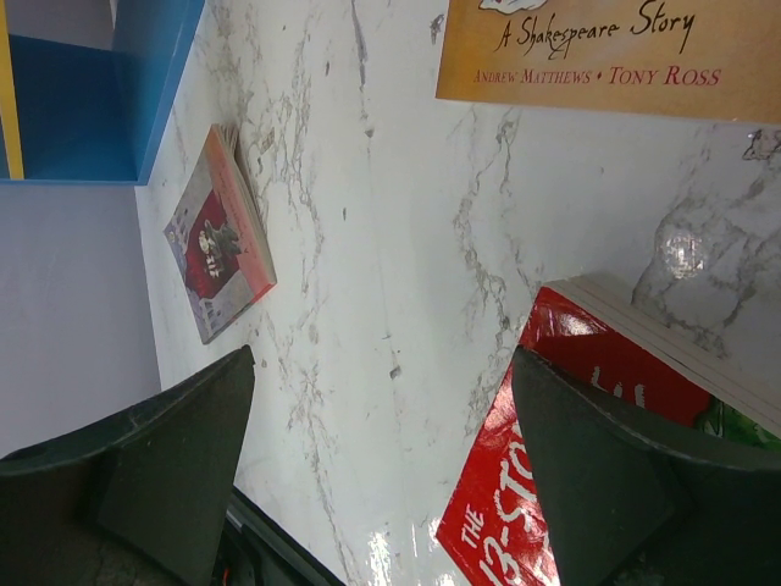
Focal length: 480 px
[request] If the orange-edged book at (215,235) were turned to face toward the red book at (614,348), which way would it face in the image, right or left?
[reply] Right.
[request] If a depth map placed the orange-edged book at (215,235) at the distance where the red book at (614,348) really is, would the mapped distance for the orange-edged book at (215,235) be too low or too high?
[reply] Too low.
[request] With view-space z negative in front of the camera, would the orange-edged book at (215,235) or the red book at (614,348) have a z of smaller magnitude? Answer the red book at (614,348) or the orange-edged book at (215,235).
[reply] The red book.
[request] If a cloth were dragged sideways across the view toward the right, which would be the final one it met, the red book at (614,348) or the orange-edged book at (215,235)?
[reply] The red book.
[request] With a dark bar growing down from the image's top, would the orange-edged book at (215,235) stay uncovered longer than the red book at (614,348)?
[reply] No.
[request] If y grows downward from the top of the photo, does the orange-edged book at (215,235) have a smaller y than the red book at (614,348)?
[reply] Yes.
